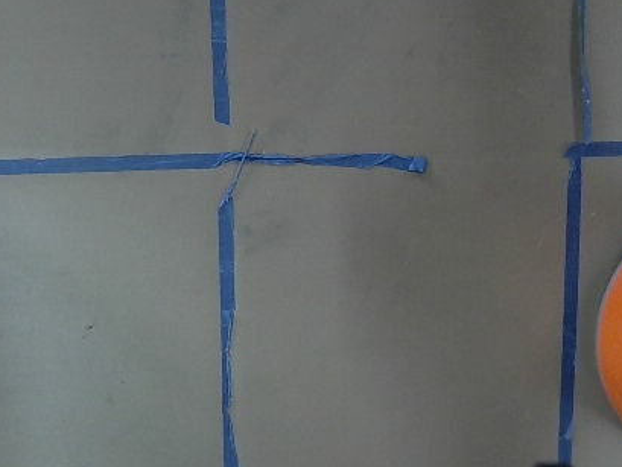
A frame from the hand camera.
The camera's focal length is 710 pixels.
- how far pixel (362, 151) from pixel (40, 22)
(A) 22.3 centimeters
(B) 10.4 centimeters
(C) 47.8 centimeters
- A
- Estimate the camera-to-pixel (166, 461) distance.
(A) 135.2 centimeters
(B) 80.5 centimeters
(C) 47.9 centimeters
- C
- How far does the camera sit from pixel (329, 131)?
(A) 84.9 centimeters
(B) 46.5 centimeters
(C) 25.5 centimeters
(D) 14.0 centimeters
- B
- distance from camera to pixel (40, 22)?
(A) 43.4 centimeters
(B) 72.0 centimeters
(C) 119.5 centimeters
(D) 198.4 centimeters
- A
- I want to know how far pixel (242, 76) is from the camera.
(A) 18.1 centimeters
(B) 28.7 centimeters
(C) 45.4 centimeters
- C
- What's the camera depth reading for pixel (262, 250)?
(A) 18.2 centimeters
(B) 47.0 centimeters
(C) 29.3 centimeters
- B
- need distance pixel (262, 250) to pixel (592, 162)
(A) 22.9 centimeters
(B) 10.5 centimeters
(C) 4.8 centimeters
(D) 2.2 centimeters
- A
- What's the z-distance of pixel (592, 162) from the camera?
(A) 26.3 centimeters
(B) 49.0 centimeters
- B
